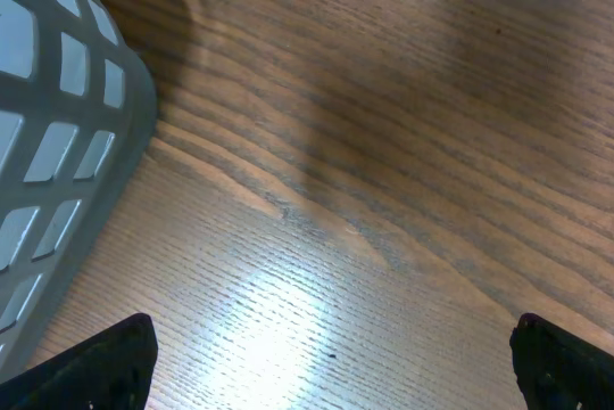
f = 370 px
fingers to the grey basket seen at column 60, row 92 how far
(a) 2.9 inches (b) 4.5 inches
Answer: (b) 4.5 inches
